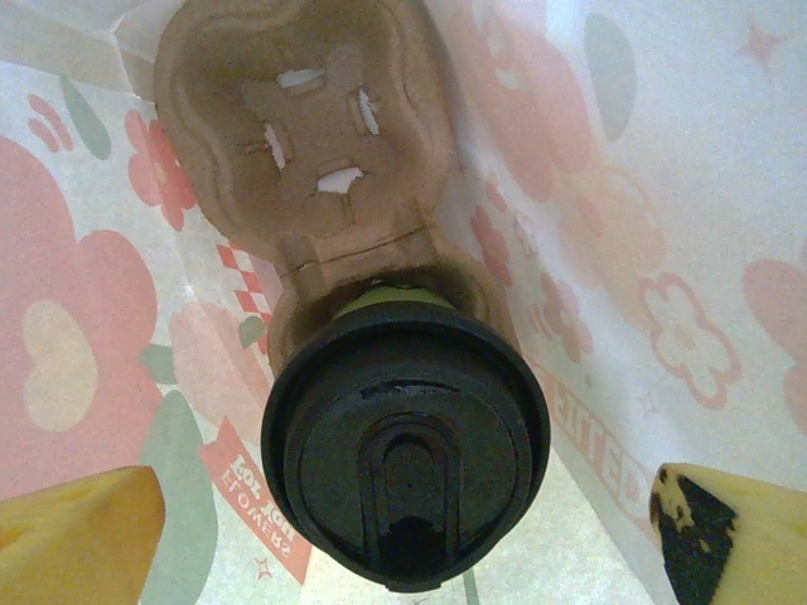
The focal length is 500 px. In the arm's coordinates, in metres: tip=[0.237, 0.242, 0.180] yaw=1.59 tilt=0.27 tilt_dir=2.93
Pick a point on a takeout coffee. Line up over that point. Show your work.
Takeout coffee: at (405, 446)
Where the gripper would land: (394, 404)
Error right in the image ≈ 0.003 m
Error up in the image ≈ -0.013 m
Image right, in the arm's axes = (cos(yaw), sin(yaw)) = (cos(1.59), sin(1.59)) = (-0.019, 1.000)
Image up, in the arm's axes = (-sin(yaw), cos(yaw)) = (-1.000, -0.019)
Move = error right · image right + error up · image up = 0.003 · (-0.019, 1.000) + (-0.013) · (-1.000, -0.019) = (0.013, 0.003) m
Goal = tip + move = (0.237, 0.242) + (0.013, 0.003) = (0.250, 0.245) m
Distance to move = √(0.013² + 0.003²) = 0.013 m
Already lined up (within 0.02 m)? 0.013 < 0.02, so yes
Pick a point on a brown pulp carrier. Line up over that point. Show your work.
Brown pulp carrier: at (309, 164)
Where the gripper would land: (394, 404)
Error right in the image ≈ -0.034 m
Error up in the image ≈ 0.073 m
Image right, in the arm's axes = (cos(yaw), sin(yaw)) = (cos(1.59), sin(1.59)) = (-0.019, 1.000)
Image up, in the arm's axes = (-sin(yaw), cos(yaw)) = (-1.000, -0.019)
Move = error right · image right + error up · image up = -0.034 · (-0.019, 1.000) + 0.073 · (-1.000, -0.019) = (-0.072, -0.035) m
Goal = tip + move = (0.237, 0.242) + (-0.072, -0.035) = (0.165, 0.207) m
Distance to move = √((-0.072)² + (-0.035)²) = 0.080 m
Already lined up (within 0.02 m)? 0.080 ≥ 0.02, so no
